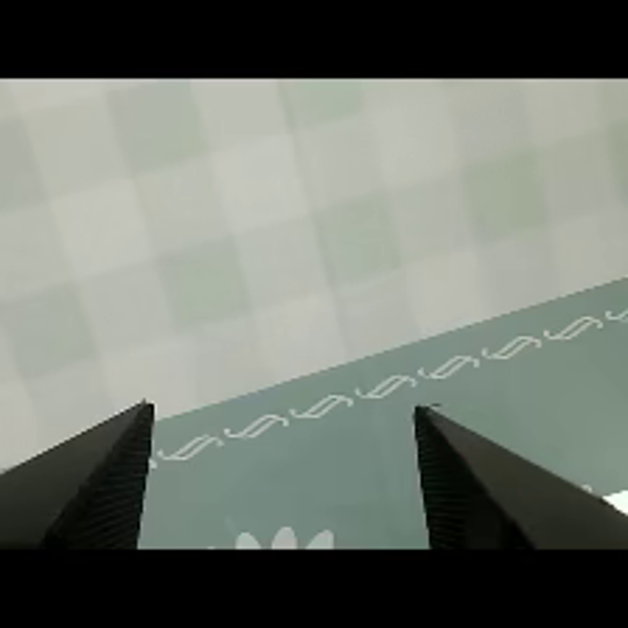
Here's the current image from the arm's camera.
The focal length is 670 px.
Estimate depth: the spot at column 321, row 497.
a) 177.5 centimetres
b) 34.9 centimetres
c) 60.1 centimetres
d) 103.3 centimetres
b)

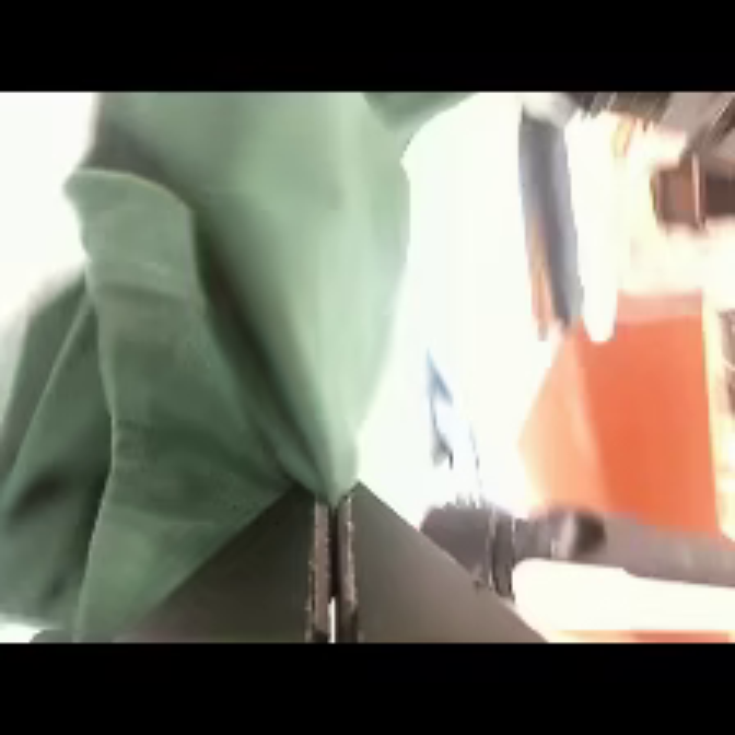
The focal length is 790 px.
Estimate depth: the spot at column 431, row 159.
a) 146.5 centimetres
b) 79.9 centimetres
b)

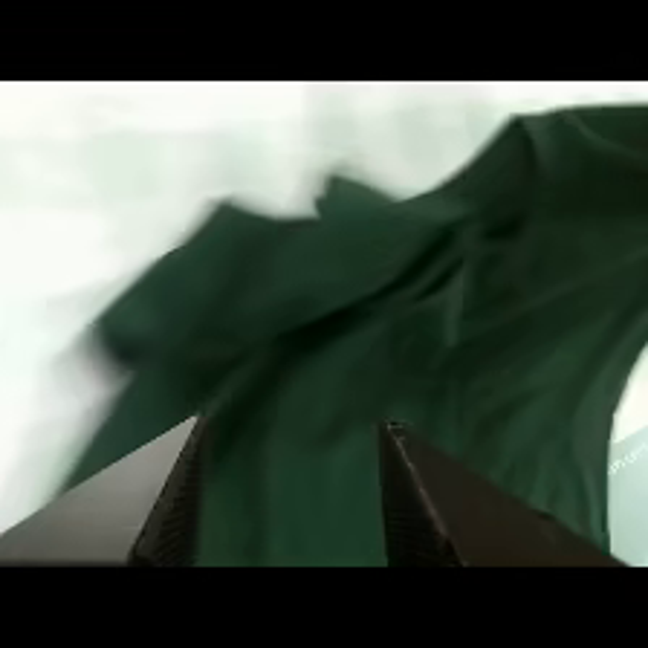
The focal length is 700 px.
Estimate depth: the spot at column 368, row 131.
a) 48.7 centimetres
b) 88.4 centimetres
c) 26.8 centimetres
a)

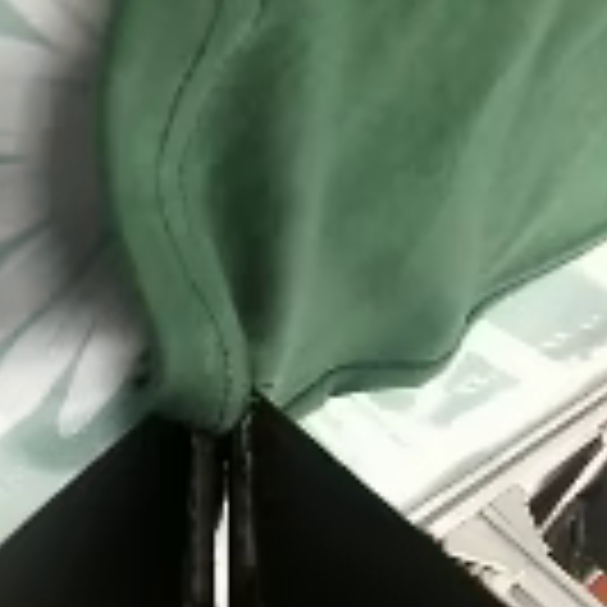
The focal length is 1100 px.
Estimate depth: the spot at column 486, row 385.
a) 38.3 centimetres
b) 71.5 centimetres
a)

